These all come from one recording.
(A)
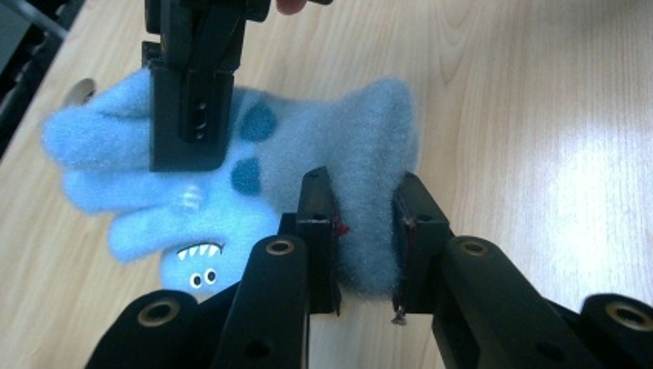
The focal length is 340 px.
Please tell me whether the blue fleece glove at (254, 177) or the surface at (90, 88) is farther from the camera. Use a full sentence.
Comparing the blue fleece glove at (254, 177) with the surface at (90, 88), the object at greater depth is the surface at (90, 88).
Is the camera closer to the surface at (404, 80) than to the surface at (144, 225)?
No
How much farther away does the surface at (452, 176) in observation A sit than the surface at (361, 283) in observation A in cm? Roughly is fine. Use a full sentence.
From the viewpoint, the surface at (452, 176) in observation A is farther than the surface at (361, 283) in observation A by approximately 11 centimeters.
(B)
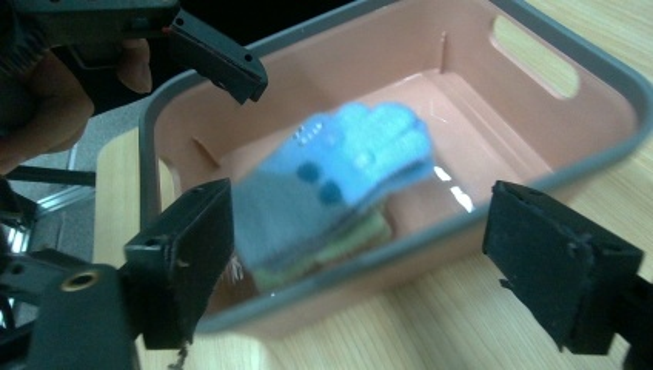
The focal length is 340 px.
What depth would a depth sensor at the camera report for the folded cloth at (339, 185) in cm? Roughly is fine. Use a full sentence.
The camera sees the folded cloth at (339, 185) at a depth of 19 centimeters.
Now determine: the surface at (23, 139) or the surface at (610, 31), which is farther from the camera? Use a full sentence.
Measured from the camera, the farther of the surface at (23, 139) and the surface at (610, 31) is the surface at (610, 31).
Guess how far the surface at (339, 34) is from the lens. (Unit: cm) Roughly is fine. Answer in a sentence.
The camera's distance to the surface at (339, 34) comes out to 27 centimeters.
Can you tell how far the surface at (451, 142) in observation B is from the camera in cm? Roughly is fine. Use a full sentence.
The camera's distance to the surface at (451, 142) in observation B comes out to 27 centimeters.
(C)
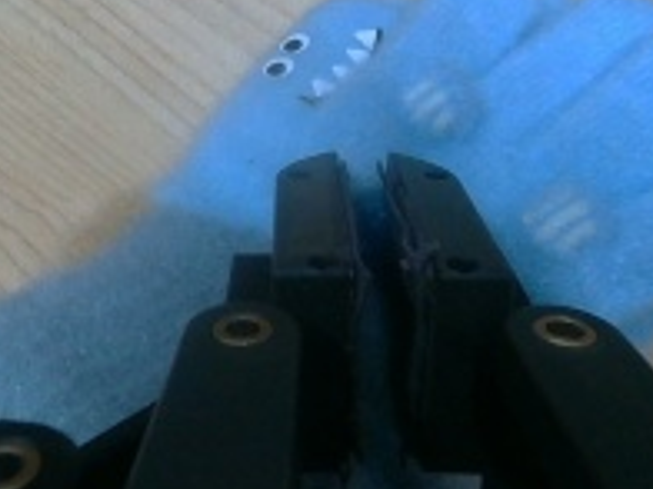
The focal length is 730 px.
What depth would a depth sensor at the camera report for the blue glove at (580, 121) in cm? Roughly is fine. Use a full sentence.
The distance from the camera to the blue glove at (580, 121) is 11 centimeters.
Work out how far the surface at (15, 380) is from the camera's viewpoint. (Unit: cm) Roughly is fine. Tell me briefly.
The surface at (15, 380) sits 12 centimeters from the camera.
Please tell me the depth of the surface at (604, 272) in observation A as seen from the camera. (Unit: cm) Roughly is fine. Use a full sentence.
Looking through the camera, the surface at (604, 272) in observation A is about 16 centimeters away.
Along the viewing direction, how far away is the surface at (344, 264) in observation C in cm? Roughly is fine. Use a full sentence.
The surface at (344, 264) in observation C has a depth from the camera of 8 centimeters.
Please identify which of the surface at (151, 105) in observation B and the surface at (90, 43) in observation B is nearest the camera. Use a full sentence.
In the comparison between the surface at (151, 105) in observation B and the surface at (90, 43) in observation B, the closer to the camera is the surface at (90, 43) in observation B.
